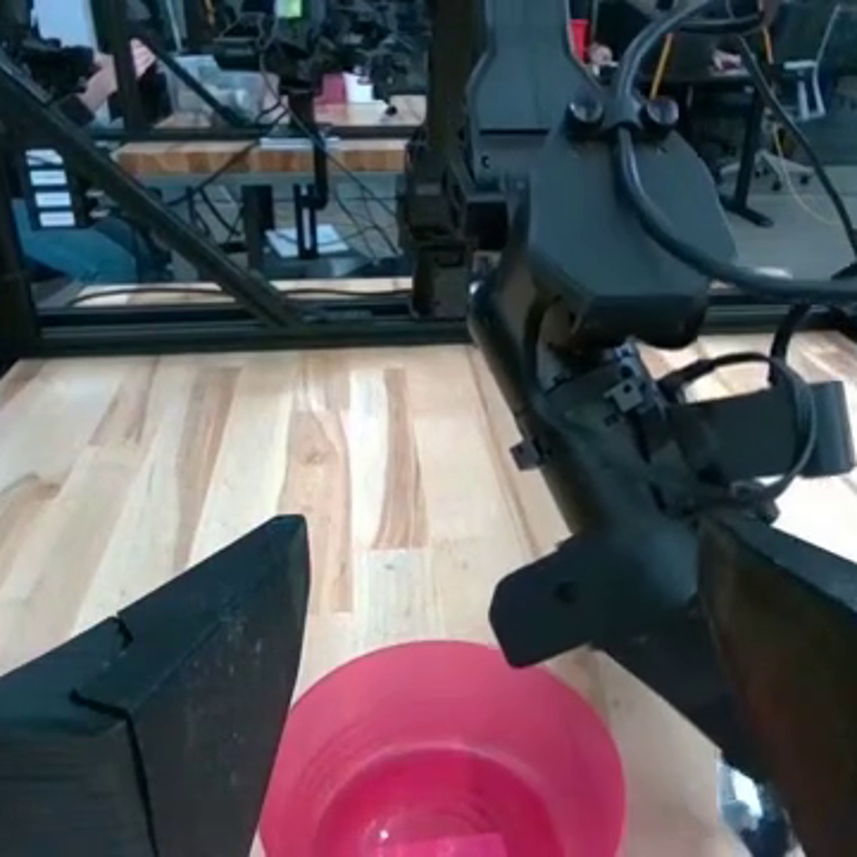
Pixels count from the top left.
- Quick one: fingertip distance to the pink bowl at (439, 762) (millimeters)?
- roughly 226mm
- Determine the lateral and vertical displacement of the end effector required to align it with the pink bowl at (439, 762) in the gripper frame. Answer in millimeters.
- left 14mm, down 176mm
